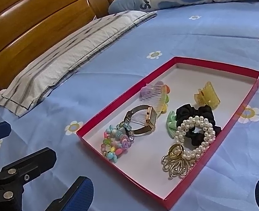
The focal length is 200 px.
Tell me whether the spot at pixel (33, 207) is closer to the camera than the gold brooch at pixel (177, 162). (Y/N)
N
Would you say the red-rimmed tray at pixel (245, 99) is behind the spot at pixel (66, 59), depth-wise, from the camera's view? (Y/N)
N
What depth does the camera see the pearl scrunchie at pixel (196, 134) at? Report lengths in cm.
24.7 centimetres
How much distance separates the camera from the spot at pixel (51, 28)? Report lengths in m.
0.981 metres
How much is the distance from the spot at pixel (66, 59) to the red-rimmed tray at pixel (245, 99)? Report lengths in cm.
61.8 centimetres
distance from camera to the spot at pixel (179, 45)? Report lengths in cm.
54.3 centimetres
